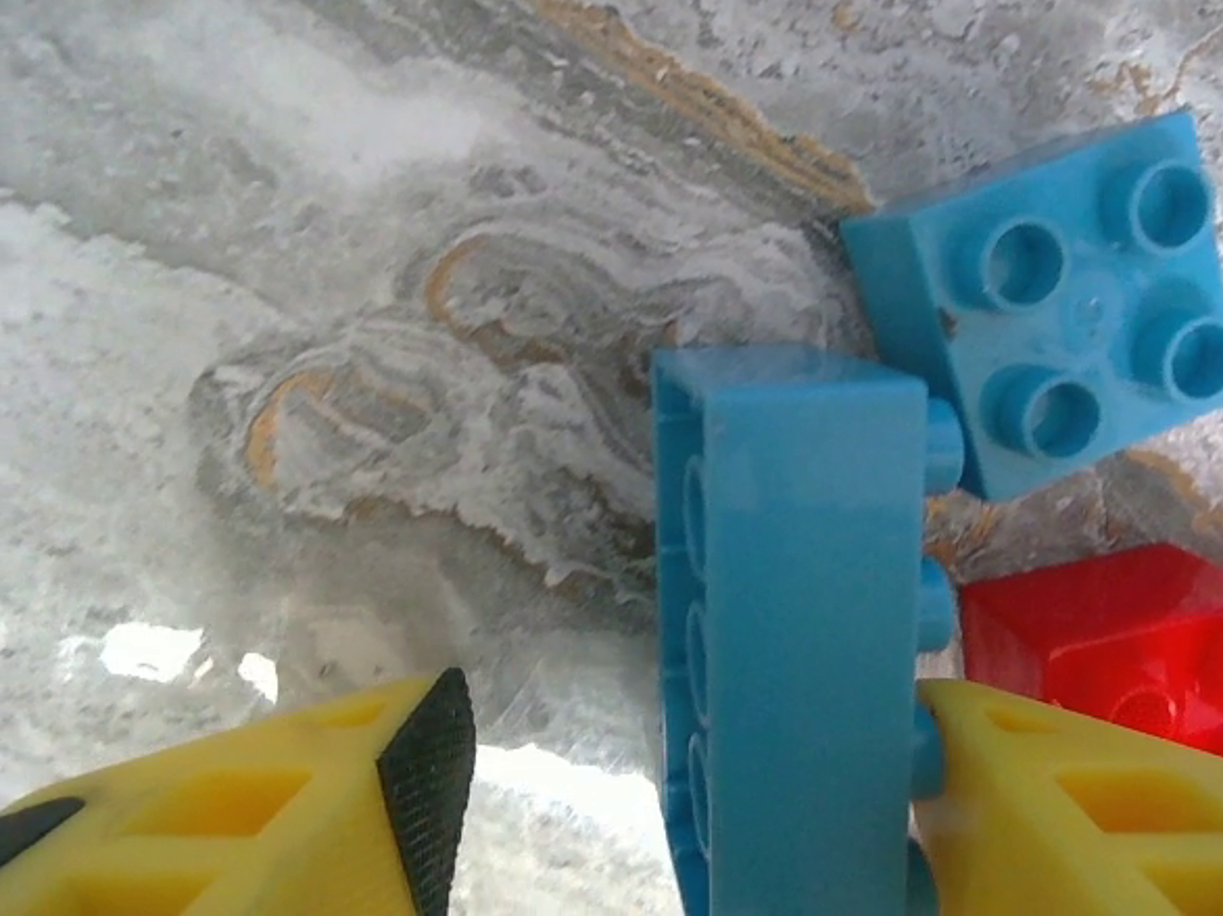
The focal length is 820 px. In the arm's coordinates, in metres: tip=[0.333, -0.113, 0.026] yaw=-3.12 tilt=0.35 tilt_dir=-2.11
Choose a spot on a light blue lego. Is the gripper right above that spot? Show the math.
Light blue lego: at (802, 455)
Spot straight below the gripper: (683, 724)
Gap right in the picture ≈ 0.006 m
Gap up in the picture ≈ 0.035 m
Picture right, in the arm's axes = (cos(yaw), sin(yaw)) = (cos(-3.12), sin(-3.12)) = (-1.000, -0.022)
Picture up, in the arm's axes = (-sin(yaw), cos(yaw)) = (0.022, -1.000)
Move = gap right × picture right + gap up × picture up = 0.006 × (-1.000, -0.022) + 0.035 × (0.022, -1.000) = (-0.005, -0.035) m
New position = tip + move = (0.333, -0.113) + (-0.005, -0.035) = (0.328, -0.148) m
Length of the move = √((-0.005)² + (-0.035)²) = 0.035 m
Lined up (within 0.02 m)? 0.035 ≥ 0.02, so no
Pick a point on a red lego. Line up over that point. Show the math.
Red lego: at (1150, 639)
Spot straight below the gripper: (683, 724)
Gap right in the picture ≈ 0.053 m
Gap up in the picture ≈ 0.009 m
Picture right, in the arm's axes = (cos(yaw), sin(yaw)) = (cos(-3.12), sin(-3.12)) = (-1.000, -0.022)
Picture up, in the arm's axes = (-sin(yaw), cos(yaw)) = (0.022, -1.000)
Move = gap right × picture right + gap up × picture up = 0.053 × (-1.000, -0.022) + 0.009 × (0.022, -1.000) = (-0.053, -0.010) m
New position = tip + move = (0.333, -0.113) + (-0.053, -0.010) = (0.280, -0.123) m
Length of the move = √((-0.053)² + (-0.010)²) = 0.054 m
Lined up already (within 0.02 m)? 0.054 ≥ 0.02, so no
